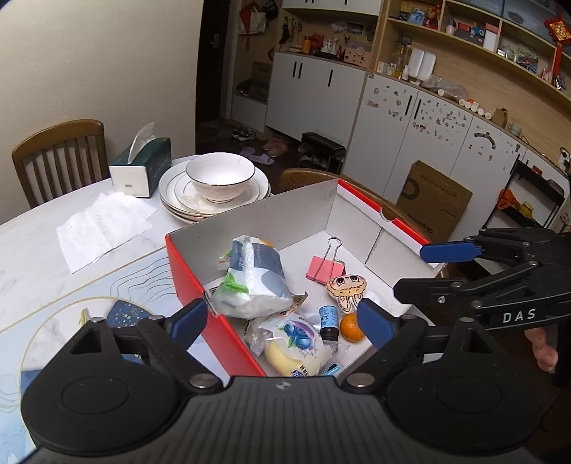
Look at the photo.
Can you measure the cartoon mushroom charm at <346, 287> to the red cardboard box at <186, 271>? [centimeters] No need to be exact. Around 20 centimeters
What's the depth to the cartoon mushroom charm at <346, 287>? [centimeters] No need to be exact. Around 33 centimeters
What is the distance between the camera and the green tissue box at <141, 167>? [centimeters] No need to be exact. Around 43 centimeters
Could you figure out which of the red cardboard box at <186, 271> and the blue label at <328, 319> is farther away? The blue label
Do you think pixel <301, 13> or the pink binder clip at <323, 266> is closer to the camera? The pink binder clip at <323, 266>
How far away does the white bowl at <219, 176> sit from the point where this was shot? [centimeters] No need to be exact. Around 46 centimeters
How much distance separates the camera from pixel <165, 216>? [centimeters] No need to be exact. Around 45 centimeters
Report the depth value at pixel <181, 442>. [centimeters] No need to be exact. Around 4 centimeters
